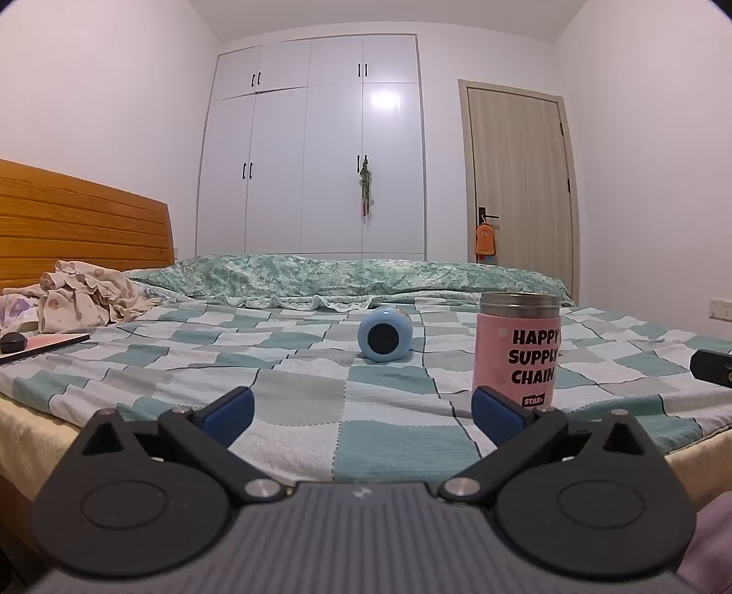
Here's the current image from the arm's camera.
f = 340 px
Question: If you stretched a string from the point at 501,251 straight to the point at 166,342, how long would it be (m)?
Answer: 2.27

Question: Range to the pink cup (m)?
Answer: 0.27

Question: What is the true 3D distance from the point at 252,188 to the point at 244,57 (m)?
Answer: 1.31

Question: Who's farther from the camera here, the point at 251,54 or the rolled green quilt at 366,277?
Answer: point at 251,54

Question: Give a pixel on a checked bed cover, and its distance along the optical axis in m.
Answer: 320,411, 0.30 m

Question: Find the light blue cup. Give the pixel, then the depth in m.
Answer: 384,335, 0.50 m

